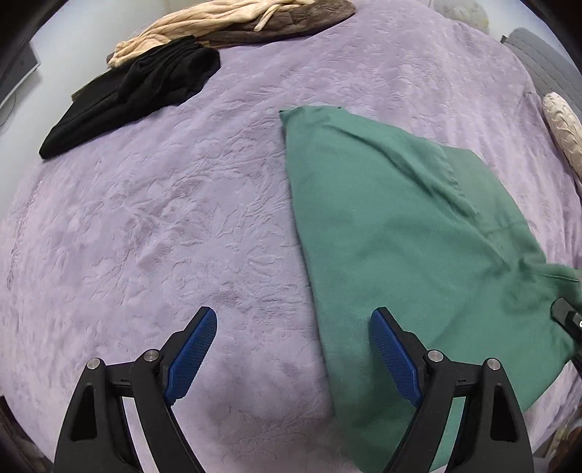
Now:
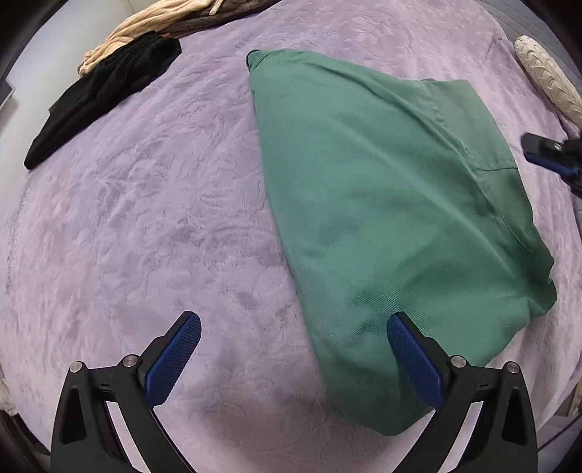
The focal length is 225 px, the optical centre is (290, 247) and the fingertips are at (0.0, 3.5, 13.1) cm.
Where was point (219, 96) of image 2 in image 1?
[266, 138]
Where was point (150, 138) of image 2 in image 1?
[189, 174]
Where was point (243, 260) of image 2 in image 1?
[289, 333]
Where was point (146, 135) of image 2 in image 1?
[183, 167]
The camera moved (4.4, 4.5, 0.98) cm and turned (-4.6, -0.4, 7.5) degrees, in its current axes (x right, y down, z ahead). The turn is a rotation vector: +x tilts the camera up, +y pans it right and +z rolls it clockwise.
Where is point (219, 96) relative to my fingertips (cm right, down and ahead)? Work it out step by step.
Match in image 1: (266, 138)
Lens distortion: too large to triangulate
Depth by eye ≈ 22.3 cm
Right of the camera ≈ -8.9 cm
Down from the camera ≈ -18.7 cm
From the fingertips = (right, down, depth) - fingertips = (-8.9, -18.7, 22.3) - (0.0, 3.5, 13.1) = (-8.9, -22.2, 9.2) cm
Between the fingers? no
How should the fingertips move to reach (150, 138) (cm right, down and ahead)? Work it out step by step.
Match in image 1: (189, 174)
Lens distortion: too large to triangulate
Depth by eye ≈ 20.7 cm
Right of the camera ≈ -16.7 cm
Down from the camera ≈ -13.0 cm
From the fingertips = (right, down, depth) - fingertips = (-16.7, -13.0, 20.7) - (0.0, 3.5, 13.1) = (-16.7, -16.5, 7.6) cm
Between the fingers? no
